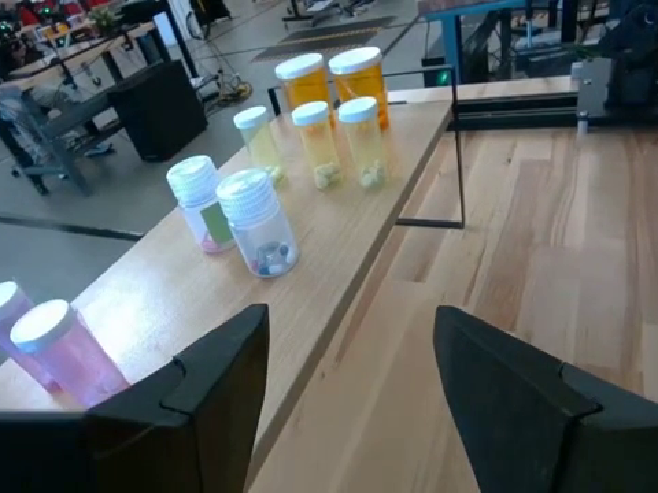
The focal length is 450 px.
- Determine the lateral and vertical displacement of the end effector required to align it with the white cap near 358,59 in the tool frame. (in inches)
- Right by 0.8 inches, up by 3.1 inches
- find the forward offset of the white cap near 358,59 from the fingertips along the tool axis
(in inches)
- 12.0 inches
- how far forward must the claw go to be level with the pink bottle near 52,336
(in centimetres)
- 6.6 centimetres
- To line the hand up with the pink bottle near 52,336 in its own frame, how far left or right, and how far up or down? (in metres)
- Left by 0.123 metres, down by 0.043 metres
